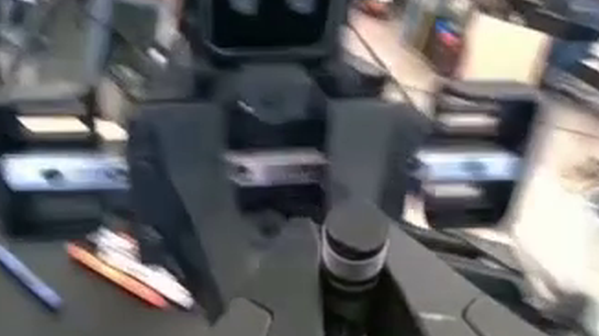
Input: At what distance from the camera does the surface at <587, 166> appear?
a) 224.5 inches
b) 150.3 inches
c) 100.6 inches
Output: b)
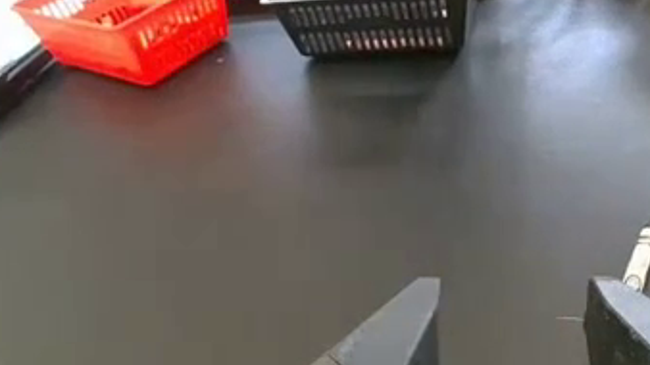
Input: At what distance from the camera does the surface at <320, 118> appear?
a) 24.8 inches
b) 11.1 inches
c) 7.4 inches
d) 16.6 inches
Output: d)
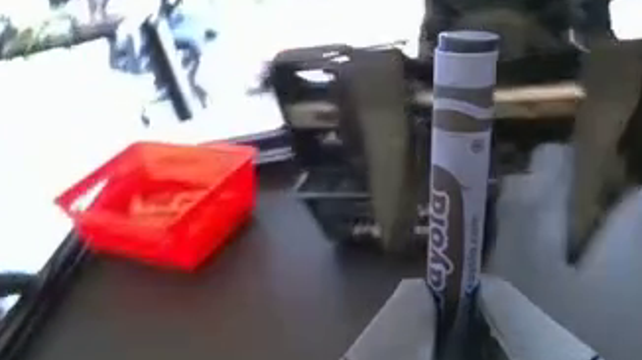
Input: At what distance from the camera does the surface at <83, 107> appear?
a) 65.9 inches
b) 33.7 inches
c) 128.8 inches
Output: c)
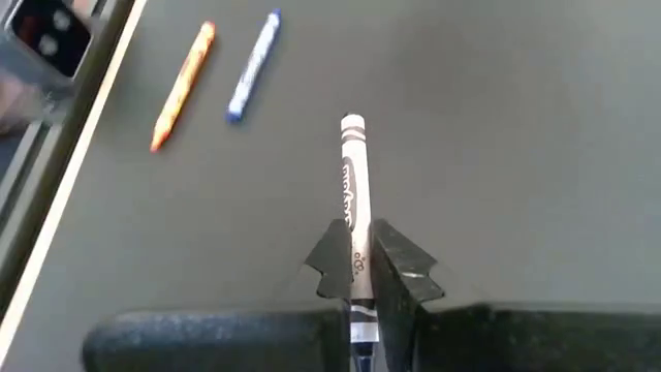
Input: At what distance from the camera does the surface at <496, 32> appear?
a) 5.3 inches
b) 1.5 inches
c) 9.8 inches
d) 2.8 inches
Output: c)
